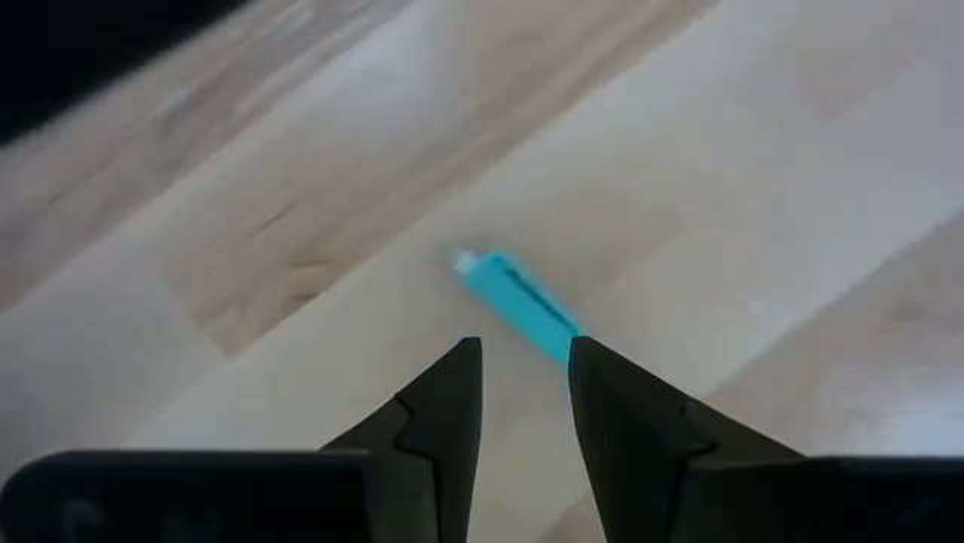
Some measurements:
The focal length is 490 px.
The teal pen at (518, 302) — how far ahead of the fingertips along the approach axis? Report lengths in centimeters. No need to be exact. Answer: 2 centimeters.
